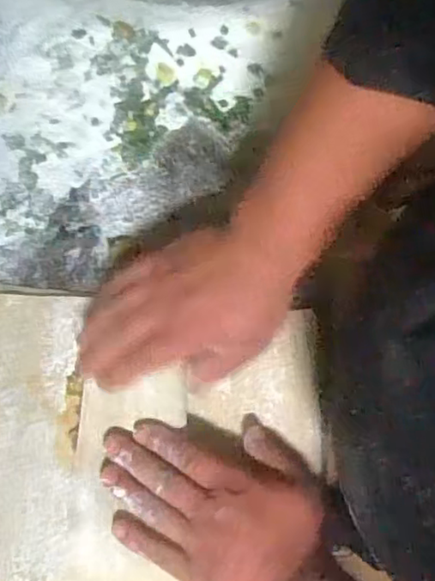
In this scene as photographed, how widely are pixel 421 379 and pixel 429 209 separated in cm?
10.7

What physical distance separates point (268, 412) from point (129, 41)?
37.7 cm

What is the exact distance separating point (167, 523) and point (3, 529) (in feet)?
0.424

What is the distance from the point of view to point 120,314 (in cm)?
45.1

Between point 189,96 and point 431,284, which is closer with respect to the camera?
point 431,284

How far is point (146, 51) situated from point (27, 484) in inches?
16.20

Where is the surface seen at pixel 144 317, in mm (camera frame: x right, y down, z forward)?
(-52, 19, 443)

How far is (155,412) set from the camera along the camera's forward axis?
47.9 centimetres

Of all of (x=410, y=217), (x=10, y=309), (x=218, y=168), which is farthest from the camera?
(x=218, y=168)

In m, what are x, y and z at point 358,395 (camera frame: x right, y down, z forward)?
(0.092, 0.070, 0.420)

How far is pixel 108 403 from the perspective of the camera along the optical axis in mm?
482

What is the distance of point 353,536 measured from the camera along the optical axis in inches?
15.89

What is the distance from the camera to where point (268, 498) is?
43.0cm

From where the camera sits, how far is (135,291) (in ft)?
1.472

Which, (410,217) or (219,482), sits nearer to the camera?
(410,217)

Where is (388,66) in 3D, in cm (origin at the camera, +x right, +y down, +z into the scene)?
(9.8, -12.9, 37.4)

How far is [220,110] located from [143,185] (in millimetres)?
107

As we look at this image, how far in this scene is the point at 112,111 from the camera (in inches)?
23.51

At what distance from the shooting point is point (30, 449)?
19.05 inches

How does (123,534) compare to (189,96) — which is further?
(189,96)

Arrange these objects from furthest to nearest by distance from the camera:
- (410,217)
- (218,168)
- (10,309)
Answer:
(218,168) > (10,309) > (410,217)

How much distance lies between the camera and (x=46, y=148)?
576 millimetres

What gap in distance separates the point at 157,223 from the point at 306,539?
29.5cm
